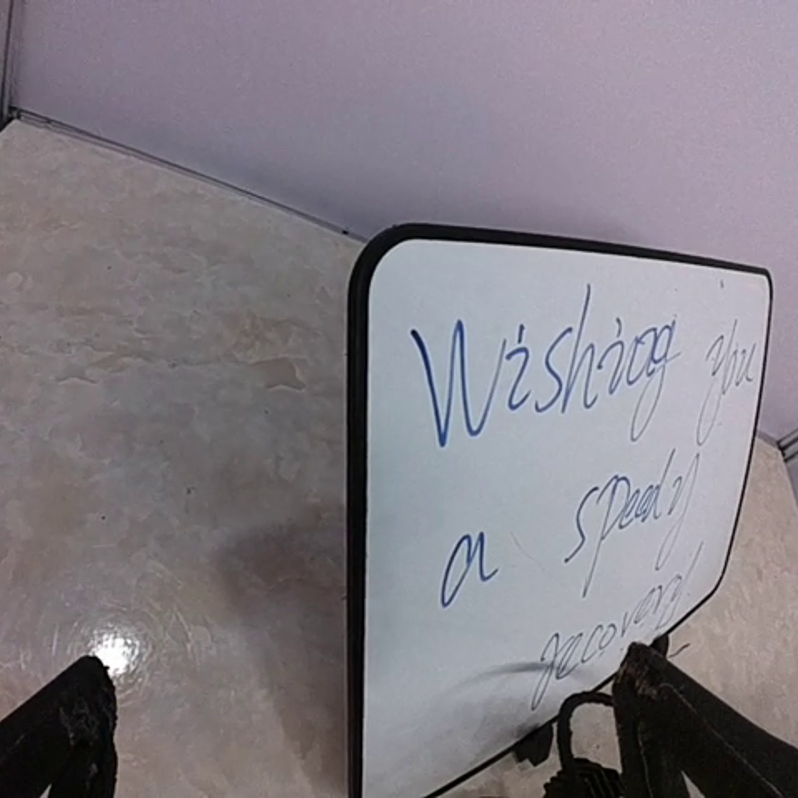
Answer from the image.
The depth at the whiteboard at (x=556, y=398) is 25.5 cm.
With the gripper as reference, the whiteboard sits to the right.
